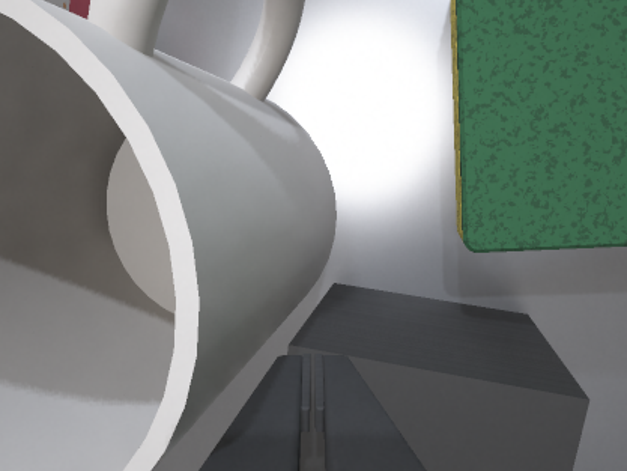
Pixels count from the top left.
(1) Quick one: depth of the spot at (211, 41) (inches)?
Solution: ~6.6 inches
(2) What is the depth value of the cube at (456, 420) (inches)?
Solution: ~4.2 inches
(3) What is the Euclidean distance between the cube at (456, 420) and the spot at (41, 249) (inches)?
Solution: ~4.6 inches
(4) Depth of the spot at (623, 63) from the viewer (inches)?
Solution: ~4.8 inches
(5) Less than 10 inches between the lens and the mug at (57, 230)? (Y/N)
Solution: Y
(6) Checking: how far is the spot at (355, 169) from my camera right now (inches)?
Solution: ~6.5 inches
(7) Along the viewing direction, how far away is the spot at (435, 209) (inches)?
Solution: ~6.3 inches
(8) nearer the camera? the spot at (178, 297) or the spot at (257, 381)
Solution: the spot at (178, 297)
